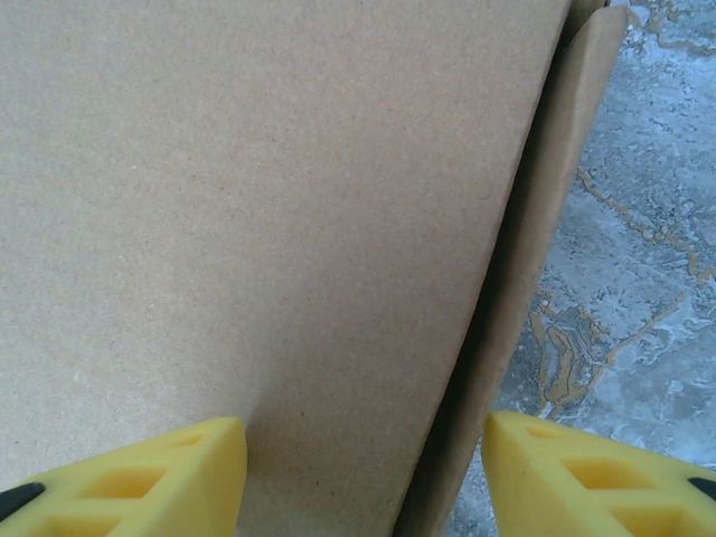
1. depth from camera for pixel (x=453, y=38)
9.1 centimetres
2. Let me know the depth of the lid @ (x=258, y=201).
9.6 centimetres
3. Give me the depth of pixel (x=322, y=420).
9.3 centimetres
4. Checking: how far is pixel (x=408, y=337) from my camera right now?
9.0 centimetres
